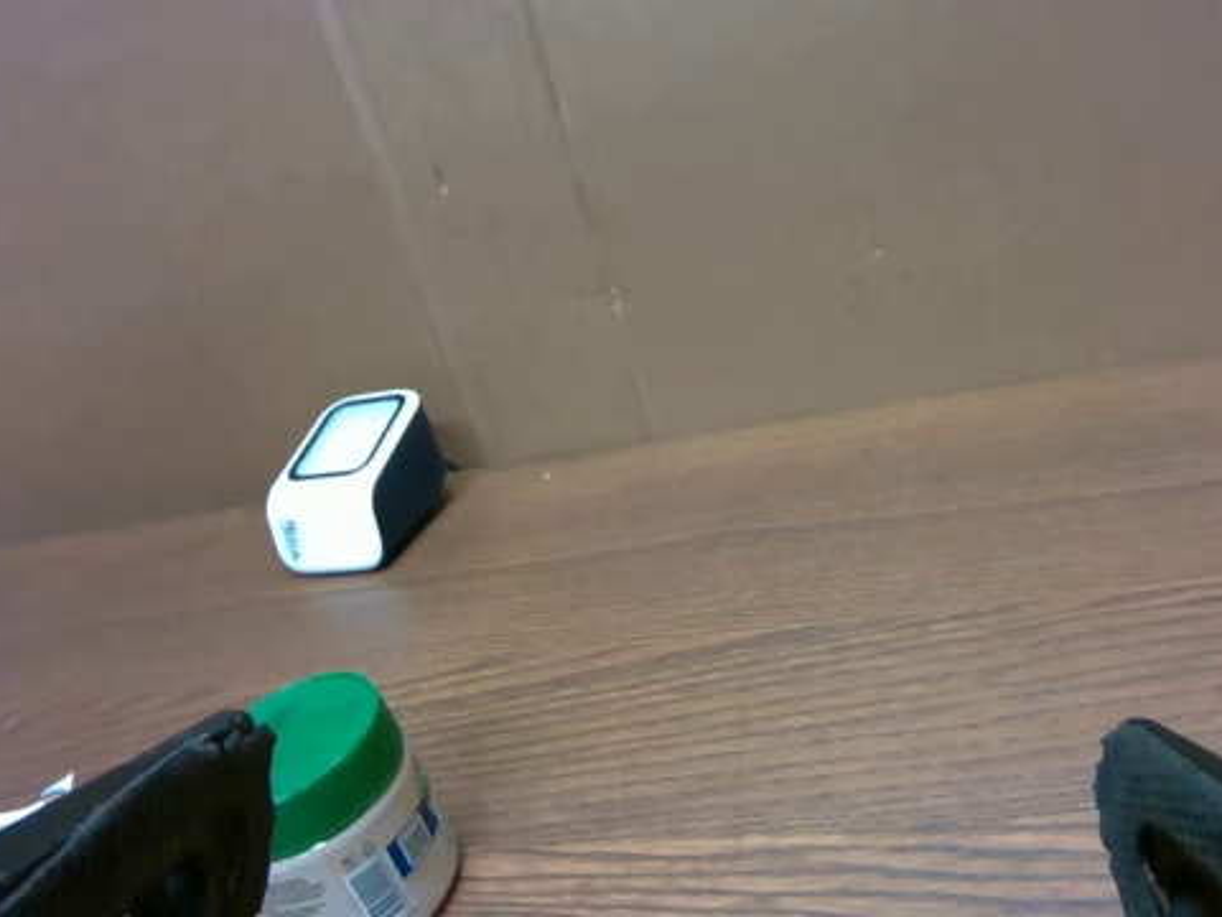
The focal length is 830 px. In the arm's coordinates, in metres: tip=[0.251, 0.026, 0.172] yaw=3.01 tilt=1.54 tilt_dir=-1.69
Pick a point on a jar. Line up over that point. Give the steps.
Jar: pixel (365, 844)
Spot straight below the gripper: below the image
Error right in the image ≈ -0.151 m
Error up in the image ≈ 0.118 m
Image right, in the arm's axes = (cos(yaw), sin(yaw)) = (cos(3.01), sin(3.01)) = (-0.991, 0.131)
Image up, in the arm's axes = (-sin(yaw), cos(yaw)) = (-0.131, -0.991)
Move = error right × image right + error up × image up = -0.151 × (-0.991, 0.131) + 0.118 × (-0.131, -0.991) = (0.134, -0.137) m
Goal = tip + move = (0.251, 0.026) + (0.134, -0.137) = (0.385, -0.111) m
Distance to move = √(0.134² + (-0.137)²) = 0.192 m
Lined up before the move (within 0.02 m)? 0.192 ≥ 0.02, so no
